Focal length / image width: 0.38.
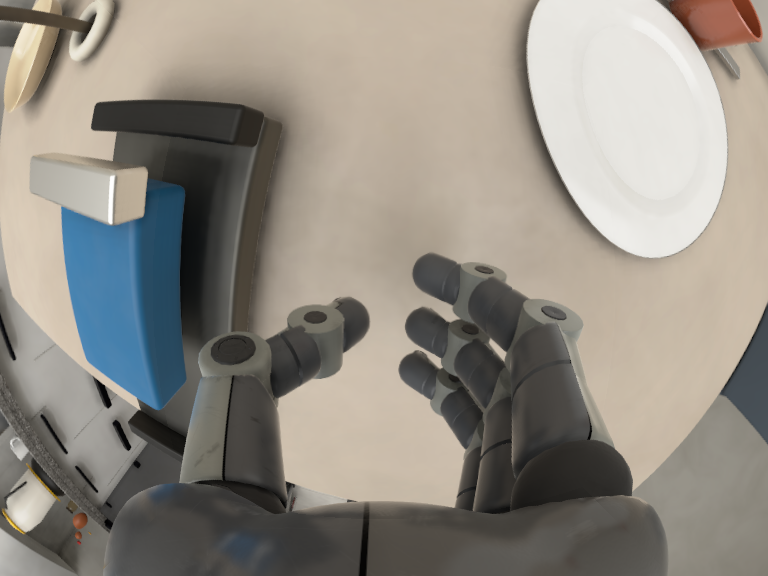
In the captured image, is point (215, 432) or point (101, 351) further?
point (101, 351)

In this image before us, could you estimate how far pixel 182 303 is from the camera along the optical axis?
204 millimetres

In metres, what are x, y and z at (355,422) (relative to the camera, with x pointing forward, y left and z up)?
(0.281, 0.029, -0.139)

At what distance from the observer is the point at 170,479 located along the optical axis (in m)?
1.21

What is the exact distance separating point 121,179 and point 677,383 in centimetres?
56.6

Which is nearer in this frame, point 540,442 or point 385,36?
point 540,442

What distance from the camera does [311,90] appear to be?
0.17 meters

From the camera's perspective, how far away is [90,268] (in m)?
0.12

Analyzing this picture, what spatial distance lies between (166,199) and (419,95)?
171 mm

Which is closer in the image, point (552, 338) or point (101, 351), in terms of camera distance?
point (552, 338)

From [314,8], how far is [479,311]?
23.8 centimetres

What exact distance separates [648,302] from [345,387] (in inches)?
12.36

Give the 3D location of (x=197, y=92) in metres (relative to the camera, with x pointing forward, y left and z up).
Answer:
(0.171, 0.154, 0.162)

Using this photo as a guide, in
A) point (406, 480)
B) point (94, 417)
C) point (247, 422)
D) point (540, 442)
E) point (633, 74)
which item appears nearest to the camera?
point (540, 442)

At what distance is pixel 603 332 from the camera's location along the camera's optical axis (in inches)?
8.84

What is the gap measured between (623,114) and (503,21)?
0.386 feet

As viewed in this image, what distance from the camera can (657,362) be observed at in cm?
23.4

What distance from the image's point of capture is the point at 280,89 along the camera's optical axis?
0.17m

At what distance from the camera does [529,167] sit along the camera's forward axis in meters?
0.18

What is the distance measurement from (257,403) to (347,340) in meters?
0.06

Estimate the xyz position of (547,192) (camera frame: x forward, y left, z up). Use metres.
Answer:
(0.186, -0.121, 0.070)

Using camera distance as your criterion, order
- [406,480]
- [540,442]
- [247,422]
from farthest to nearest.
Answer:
[406,480] > [247,422] > [540,442]

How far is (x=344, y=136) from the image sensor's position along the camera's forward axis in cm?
18.4
